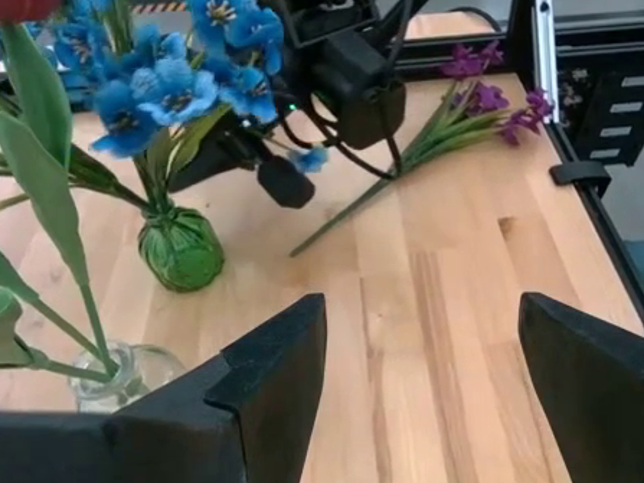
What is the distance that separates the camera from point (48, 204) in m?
0.200

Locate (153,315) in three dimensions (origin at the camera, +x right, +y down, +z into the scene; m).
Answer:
(-0.147, 0.065, 0.431)

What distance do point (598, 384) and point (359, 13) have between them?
355 mm

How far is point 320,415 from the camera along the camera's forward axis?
35.4 centimetres

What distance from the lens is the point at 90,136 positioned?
60.7cm

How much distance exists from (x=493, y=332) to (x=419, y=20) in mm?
525

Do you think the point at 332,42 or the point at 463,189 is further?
the point at 463,189

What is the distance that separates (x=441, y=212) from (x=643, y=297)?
0.197m

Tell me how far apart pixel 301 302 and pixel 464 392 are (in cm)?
28.9

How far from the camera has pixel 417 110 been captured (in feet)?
1.866

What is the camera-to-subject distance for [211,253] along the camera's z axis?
0.422 meters

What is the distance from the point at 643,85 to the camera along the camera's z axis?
59.1 centimetres

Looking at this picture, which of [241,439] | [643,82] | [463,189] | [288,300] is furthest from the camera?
[643,82]

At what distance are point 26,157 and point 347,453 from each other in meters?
0.268

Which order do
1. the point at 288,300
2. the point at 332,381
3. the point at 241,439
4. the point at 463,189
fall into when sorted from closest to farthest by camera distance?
the point at 241,439
the point at 332,381
the point at 288,300
the point at 463,189

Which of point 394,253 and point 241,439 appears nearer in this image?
point 241,439

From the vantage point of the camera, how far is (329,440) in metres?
0.342

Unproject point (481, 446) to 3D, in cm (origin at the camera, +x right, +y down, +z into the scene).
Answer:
(11.5, 14.7, 32.2)

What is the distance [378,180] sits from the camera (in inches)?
19.42

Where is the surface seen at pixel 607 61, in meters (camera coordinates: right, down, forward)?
(0.378, -0.240, 0.574)

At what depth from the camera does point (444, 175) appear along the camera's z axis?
0.493 meters

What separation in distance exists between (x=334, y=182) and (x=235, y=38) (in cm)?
29.0

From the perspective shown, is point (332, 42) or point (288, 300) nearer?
point (332, 42)
